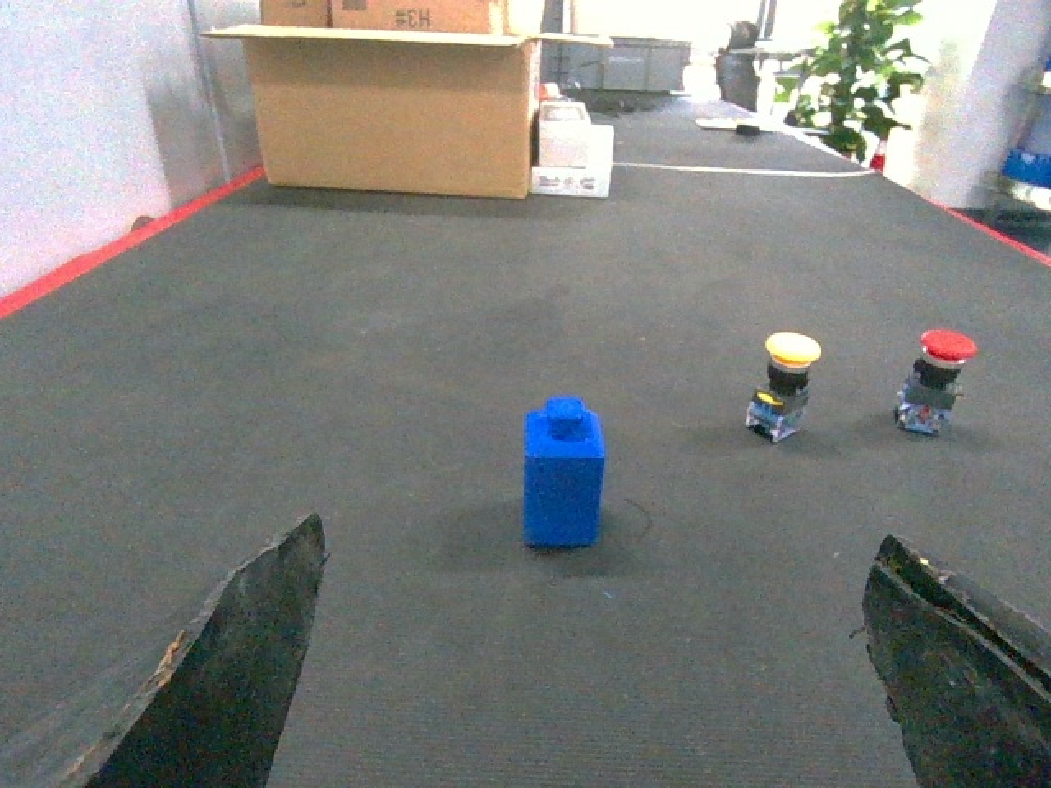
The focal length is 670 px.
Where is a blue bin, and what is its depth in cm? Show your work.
Pixel: (564, 434)
Endpoints: (524, 472), (603, 472)
Size in the image = 603 - 524 = 79 px
True size ≈ 4.5 cm
Distance = focal length · true size / size in the image = 670 · 4.5 / 79 = 38.2 cm
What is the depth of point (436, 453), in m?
0.495
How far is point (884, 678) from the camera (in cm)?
9.6
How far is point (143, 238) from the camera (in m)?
0.913
